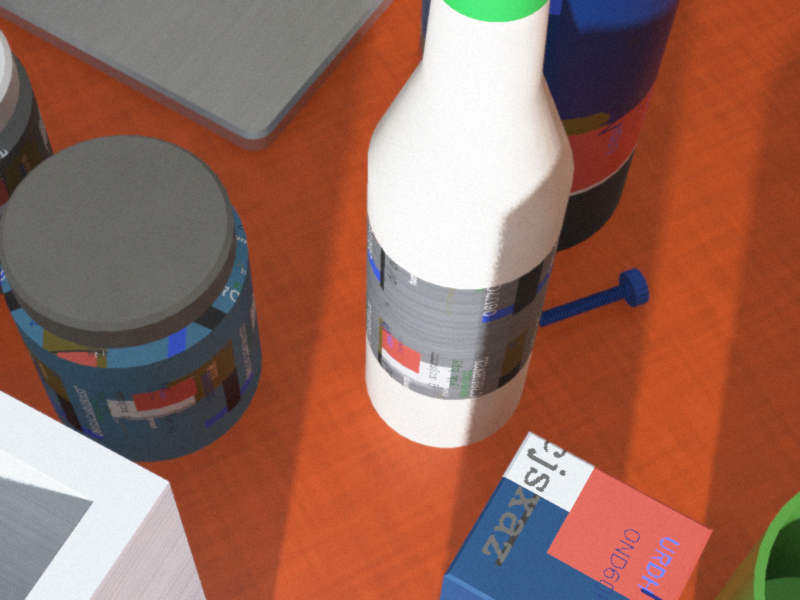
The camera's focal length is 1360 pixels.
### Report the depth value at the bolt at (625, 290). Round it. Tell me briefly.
From the viewpoint of this photo, the bolt at (625, 290) is 52 cm away.

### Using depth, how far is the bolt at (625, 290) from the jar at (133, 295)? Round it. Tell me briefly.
Taking depth into account, the bolt at (625, 290) and the jar at (133, 295) are 20 cm apart.

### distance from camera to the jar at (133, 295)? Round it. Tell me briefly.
The camera sees the jar at (133, 295) at a depth of 41 cm.

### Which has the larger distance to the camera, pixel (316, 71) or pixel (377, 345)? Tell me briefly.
Of pixel (316, 71) and pixel (377, 345), the one farther from the camera is pixel (316, 71).

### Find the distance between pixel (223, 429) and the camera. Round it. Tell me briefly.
The distance between the lens and pixel (223, 429) is 49 cm.

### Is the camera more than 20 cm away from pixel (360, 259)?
Yes.

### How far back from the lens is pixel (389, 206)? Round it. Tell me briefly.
Pixel (389, 206) appears at a camera distance of 38 cm.

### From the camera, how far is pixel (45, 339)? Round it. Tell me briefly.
From the lens, pixel (45, 339) is about 42 cm away.

